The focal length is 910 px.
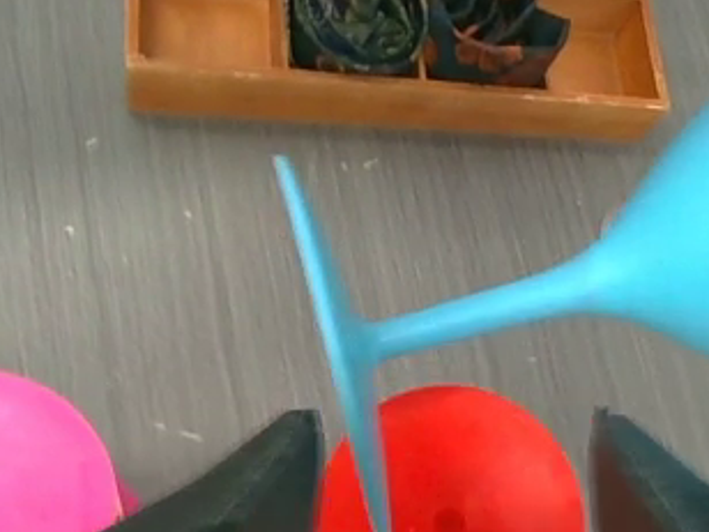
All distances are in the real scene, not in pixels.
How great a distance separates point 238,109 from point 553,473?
0.377 m

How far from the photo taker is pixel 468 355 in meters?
0.553

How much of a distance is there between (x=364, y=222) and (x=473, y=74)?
4.42 inches

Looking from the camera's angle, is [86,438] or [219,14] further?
[219,14]

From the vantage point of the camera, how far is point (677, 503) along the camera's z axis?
0.096 m

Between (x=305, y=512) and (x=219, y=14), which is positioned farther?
(x=219, y=14)

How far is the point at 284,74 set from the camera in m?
0.542

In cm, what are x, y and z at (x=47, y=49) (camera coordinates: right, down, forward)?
(-18.1, -12.8, 57.3)

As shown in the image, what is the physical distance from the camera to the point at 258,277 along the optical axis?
1.791 feet

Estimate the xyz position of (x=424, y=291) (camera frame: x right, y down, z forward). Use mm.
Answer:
(44, 16, 563)

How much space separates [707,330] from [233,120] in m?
0.451

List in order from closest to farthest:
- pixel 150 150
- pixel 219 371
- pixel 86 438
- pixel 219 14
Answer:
pixel 86 438, pixel 219 371, pixel 150 150, pixel 219 14

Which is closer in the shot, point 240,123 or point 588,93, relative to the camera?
point 240,123

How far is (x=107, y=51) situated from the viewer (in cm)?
58.0

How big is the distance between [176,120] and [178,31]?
0.060m

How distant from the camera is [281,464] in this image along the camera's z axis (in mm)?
117

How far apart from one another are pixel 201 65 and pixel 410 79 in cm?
12.4

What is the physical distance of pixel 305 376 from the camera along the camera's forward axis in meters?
0.528

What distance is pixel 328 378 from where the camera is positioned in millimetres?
530

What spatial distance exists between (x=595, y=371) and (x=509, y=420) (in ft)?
1.094

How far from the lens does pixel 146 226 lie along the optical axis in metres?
0.543

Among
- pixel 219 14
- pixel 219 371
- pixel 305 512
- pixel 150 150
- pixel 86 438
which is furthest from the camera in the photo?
pixel 219 14

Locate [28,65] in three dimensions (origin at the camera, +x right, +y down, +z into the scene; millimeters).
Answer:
(-190, -117, 566)
